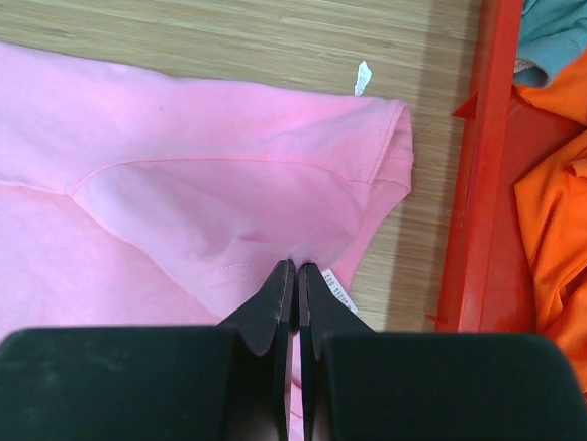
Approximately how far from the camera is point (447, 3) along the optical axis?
29.7 cm

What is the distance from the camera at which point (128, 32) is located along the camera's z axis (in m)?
0.295

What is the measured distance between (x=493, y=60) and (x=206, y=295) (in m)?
0.222

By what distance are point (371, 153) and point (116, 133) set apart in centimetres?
18.0

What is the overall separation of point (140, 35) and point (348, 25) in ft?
0.505

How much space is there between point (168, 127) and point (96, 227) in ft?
0.286

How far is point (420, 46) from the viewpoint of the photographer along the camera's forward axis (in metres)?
0.295

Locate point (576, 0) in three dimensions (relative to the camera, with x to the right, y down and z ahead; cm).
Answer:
(16.5, -12.8, 22.6)

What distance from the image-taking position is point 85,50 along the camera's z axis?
0.294 metres

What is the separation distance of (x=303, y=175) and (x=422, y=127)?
0.097m

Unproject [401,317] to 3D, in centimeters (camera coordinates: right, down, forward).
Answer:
(7.7, 6.9, 28.0)

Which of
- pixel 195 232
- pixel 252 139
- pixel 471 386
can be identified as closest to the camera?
pixel 471 386

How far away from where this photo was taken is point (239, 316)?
9.3cm

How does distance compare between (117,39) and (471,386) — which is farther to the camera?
(117,39)

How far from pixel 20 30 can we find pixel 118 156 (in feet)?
0.403

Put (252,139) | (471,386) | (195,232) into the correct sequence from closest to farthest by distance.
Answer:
(471,386), (195,232), (252,139)

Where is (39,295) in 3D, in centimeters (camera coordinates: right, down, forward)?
(-17.8, 5.3, 28.0)

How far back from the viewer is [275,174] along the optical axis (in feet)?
0.912

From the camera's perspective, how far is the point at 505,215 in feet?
0.930

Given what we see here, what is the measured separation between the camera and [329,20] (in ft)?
0.971

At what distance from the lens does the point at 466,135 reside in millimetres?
282

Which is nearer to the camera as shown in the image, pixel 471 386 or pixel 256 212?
pixel 471 386

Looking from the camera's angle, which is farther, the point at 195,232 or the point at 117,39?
the point at 117,39
